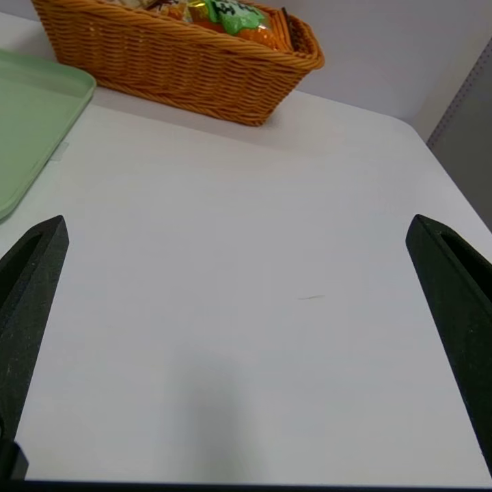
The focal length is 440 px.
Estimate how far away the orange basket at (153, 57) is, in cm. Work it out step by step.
Actual size ≈ 24.8 cm
Edges: (55, 52), (307, 73)
Apparent size = sqrt((307 - 55)^2 + (73 - 52)^2) = 253 px
Depth = focal length * actual size / apparent size = 440 * 24.8 / 253 = 43.1 cm
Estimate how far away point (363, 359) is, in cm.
25.6
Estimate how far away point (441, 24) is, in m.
0.553
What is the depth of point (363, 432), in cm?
21.9
